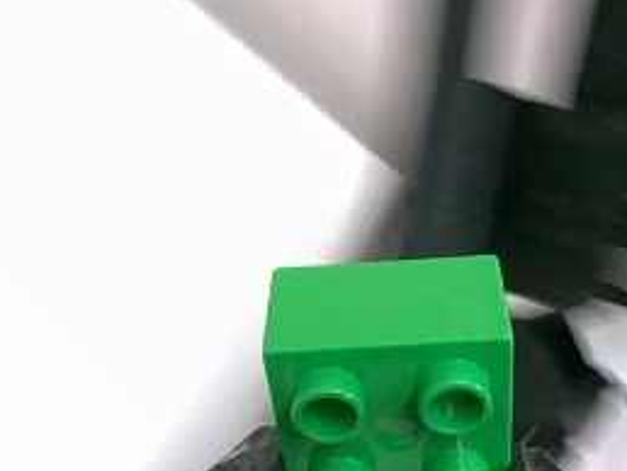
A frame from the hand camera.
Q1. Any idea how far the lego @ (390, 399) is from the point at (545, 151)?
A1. roughly 5.0 in

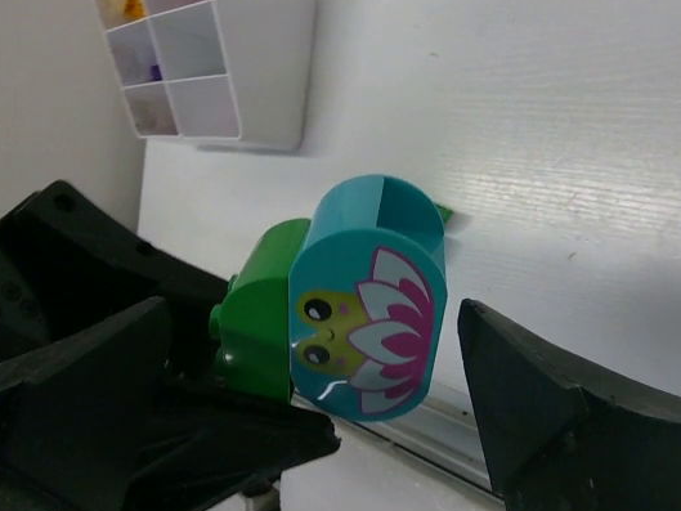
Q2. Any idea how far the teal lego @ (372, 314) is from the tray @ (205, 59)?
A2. roughly 16.6 in

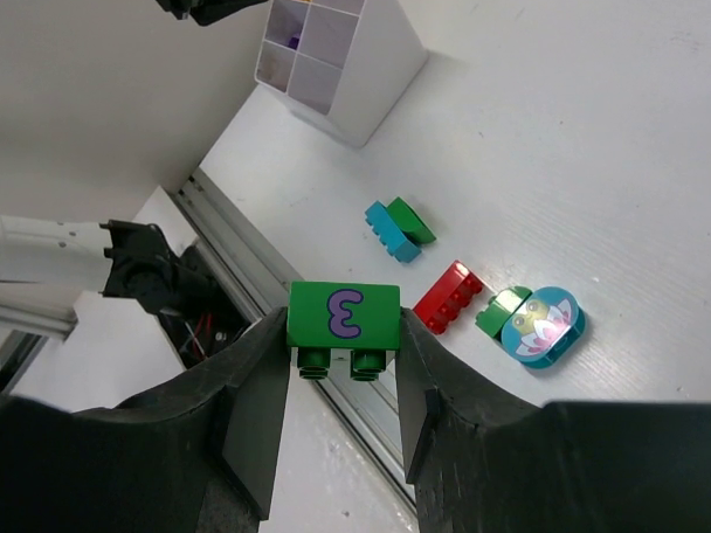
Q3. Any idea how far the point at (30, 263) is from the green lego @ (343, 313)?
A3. roughly 17.6 in

